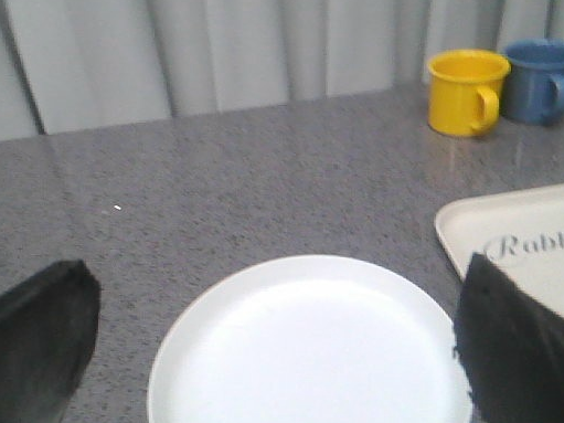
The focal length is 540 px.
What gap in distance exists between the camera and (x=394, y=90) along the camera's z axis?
66.2cm

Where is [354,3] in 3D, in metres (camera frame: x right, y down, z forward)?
(0.082, -0.235, 0.602)

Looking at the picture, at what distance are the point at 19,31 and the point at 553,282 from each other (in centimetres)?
56.8

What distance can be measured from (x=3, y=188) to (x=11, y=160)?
60mm

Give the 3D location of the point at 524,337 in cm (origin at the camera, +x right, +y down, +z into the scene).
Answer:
(3.7, 1.9, 8.5)

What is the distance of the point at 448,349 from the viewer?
1.114ft

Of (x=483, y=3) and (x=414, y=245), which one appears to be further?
(x=483, y=3)

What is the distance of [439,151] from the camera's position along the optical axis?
537mm

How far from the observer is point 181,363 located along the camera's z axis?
0.35 meters

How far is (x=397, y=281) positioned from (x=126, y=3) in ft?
1.37

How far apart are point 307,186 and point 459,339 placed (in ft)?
1.33

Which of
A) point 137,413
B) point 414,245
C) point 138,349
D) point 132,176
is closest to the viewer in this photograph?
point 137,413

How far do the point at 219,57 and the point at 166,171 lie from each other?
0.16 metres

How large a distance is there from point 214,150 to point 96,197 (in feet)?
0.43

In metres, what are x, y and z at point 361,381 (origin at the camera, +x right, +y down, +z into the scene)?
(0.049, 0.104, 0.339)

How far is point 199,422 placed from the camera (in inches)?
12.85

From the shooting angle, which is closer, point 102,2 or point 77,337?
point 77,337

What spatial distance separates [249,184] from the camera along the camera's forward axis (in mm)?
521

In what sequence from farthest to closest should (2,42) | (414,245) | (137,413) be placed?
(2,42) → (414,245) → (137,413)

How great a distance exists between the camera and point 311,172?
1.733ft

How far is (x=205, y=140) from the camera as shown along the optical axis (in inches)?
23.76

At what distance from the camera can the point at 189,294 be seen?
0.41 metres
